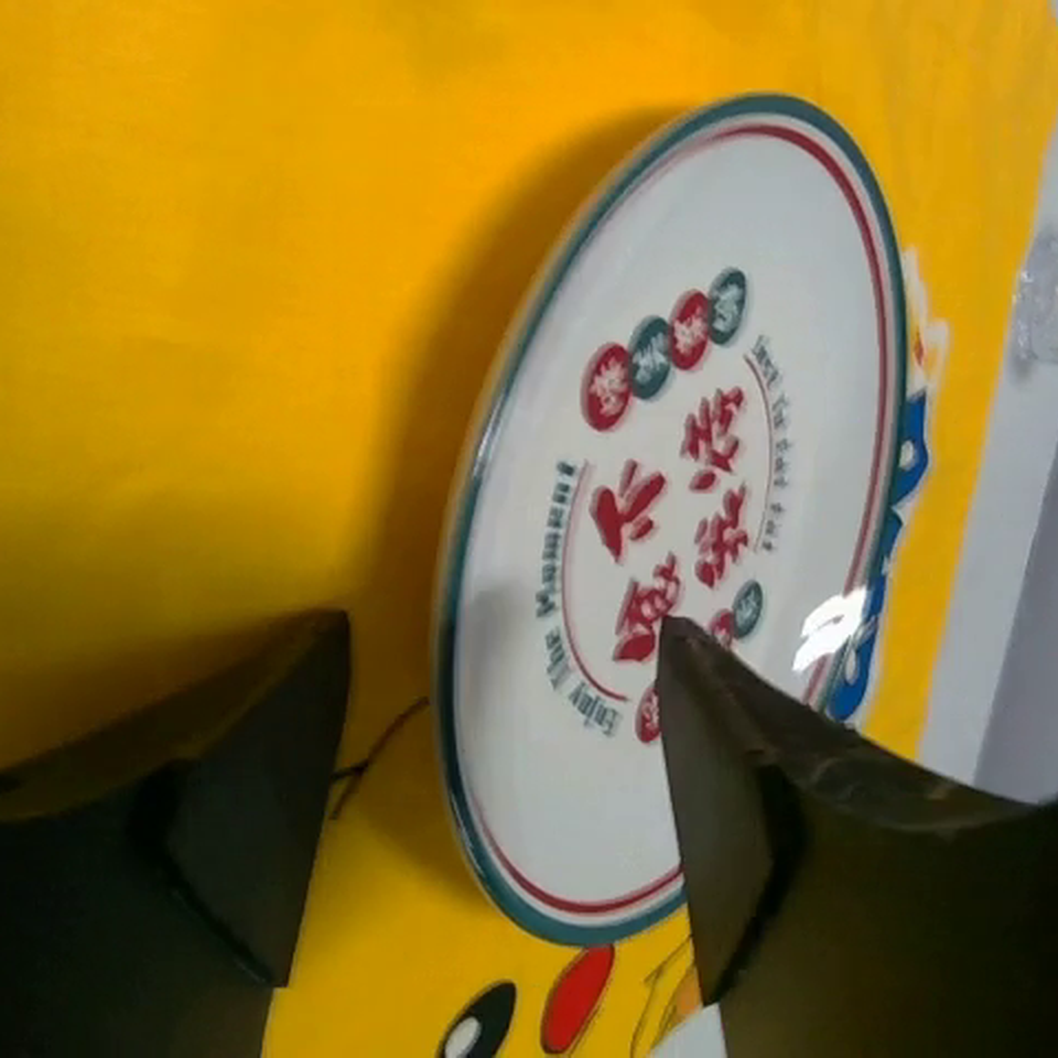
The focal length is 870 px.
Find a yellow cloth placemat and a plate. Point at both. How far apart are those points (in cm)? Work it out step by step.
Yellow cloth placemat: at (188, 263), depth ≈ 11.4 cm
Plate: at (684, 452), depth ≈ 21.2 cm
Offset in the image plane ≈ 8.5 cm
Depth offset = 21.2 - 11.4 = 9.8 cm
Total distance = √(offset in the image plane² + depth offset²) = √(8.5² + 9.8²) = 13.0 cm
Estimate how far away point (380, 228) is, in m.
0.14
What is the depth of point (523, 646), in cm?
17.9
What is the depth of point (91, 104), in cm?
10.1
